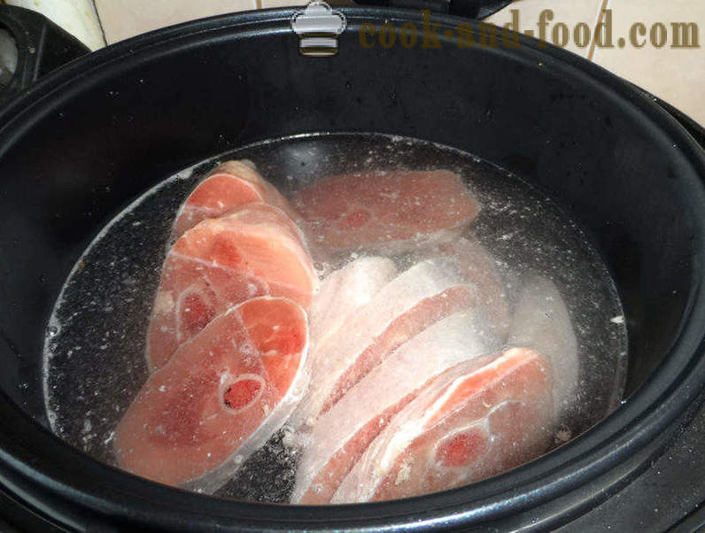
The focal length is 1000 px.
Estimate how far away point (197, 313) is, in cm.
47.3
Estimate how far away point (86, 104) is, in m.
0.509
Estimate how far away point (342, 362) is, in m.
0.445
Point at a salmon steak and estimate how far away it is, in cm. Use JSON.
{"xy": [459, 429], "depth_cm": 41.5}
